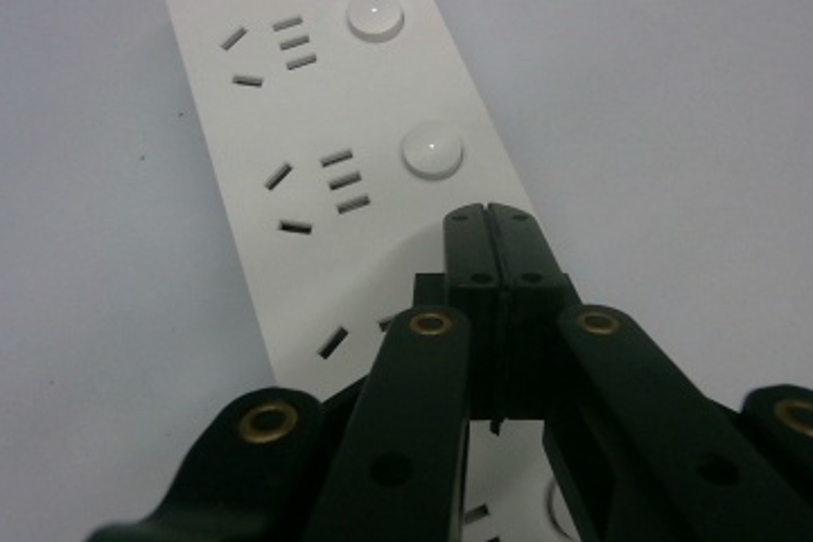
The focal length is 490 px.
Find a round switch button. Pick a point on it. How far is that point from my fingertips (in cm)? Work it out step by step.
Where the fingertips would meet: pixel (473, 250), depth ≈ 10.8 cm
Round switch button: pixel (430, 150), depth ≈ 11.7 cm
Forward = object depth − fingertip depth = 11.7 − 10.8 = 0.9 cm
Right of the fingertips ≈ -1.0 cm
Down from the fingertips ≈ -2.4 cm
Straight-line distance = √(forward² + right² + down²) = √(0.9² + (-1.0)² + (-2.4)²) = 2.8 cm
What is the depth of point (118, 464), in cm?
12.7
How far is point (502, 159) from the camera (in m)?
0.12
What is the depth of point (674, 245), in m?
0.15
